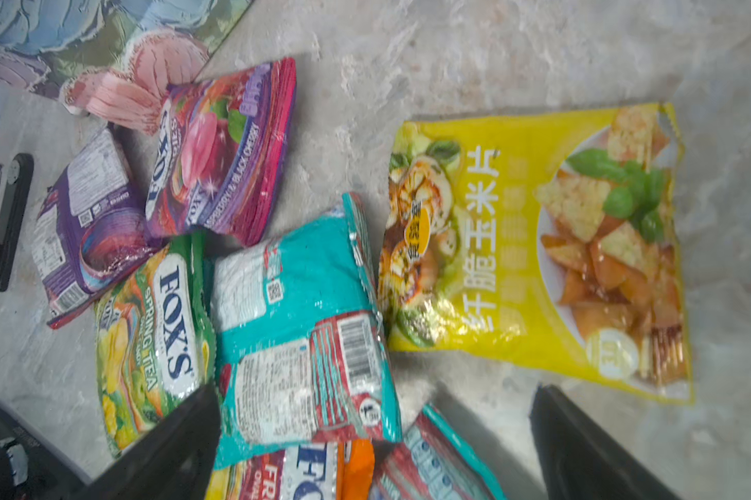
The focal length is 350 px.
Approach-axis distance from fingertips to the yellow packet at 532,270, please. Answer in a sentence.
The approach depth from the fingertips to the yellow packet at 532,270 is about 7.8 cm.

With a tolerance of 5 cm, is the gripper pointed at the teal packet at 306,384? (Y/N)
N.

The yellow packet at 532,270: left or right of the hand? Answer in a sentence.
From the hand's current position, the yellow packet at 532,270 is to the right.

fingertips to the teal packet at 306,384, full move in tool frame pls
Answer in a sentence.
The hand-frame displacement from the fingertips to the teal packet at 306,384 is 3.8 cm to the left, 8.3 cm down and 7.1 cm forward.

